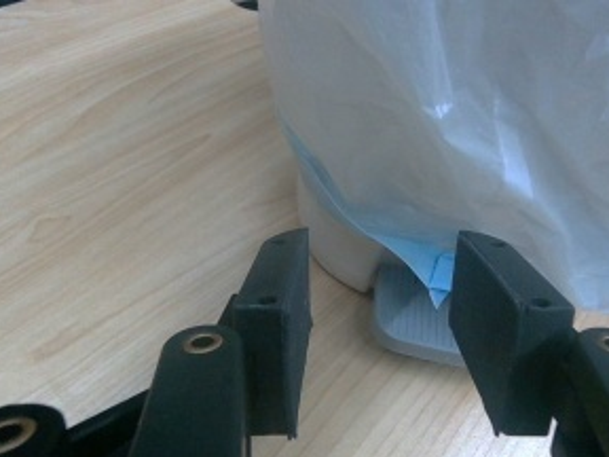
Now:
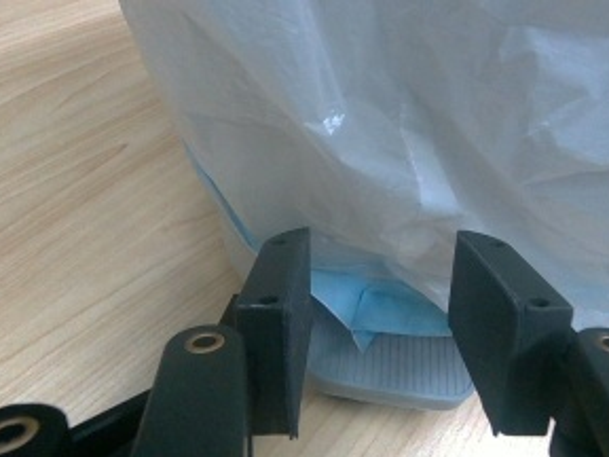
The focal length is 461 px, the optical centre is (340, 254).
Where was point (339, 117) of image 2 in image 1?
[447, 105]
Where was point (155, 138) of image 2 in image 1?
[234, 130]
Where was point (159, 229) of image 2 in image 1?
[241, 209]
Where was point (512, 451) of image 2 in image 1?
hidden
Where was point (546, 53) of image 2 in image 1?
out of view
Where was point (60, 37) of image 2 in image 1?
[148, 39]
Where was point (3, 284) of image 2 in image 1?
[113, 250]
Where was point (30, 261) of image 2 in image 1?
[134, 232]
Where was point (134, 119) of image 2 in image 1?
[215, 113]
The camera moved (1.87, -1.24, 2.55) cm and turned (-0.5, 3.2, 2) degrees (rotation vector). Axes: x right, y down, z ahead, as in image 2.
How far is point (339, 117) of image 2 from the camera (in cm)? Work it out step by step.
Match in image 1: (447, 105)
Lens distortion: small
With the camera's turn undone = (447, 105) rotated by (0.5, -3.2, -2) degrees = (415, 99)
Shift in x = 415 − 339 = 76 px
Pixels from centre = 415 − 340 = 75 px
Depth = (focal length × move right − pixels from centre × move ahead) ÷ shift = (461 × 1.87 − 75 × 2.55) ÷ 76 = (862.07 − 191.25) ÷ 76 = 670.82 ÷ 76 = 8.8 cm
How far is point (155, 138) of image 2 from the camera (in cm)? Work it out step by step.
Match in image 1: (234, 130)
Lens distortion: small
With the camera's turn undone = (234, 130) rotated by (0.5, -3.2, -2) degrees = (202, 128)
Shift in x = 202 − 155 = 47 px
Pixels from centre = 202 − 340 = -138 px
Depth = (focal length × move right − pixels from centre × move ahead) ÷ shift = (461 × 1.87 − (-138) × 2.55) ÷ 47 = (862.07 − (-351.9)) ÷ 47 = 1213.97 ÷ 47 = 25.8 cm
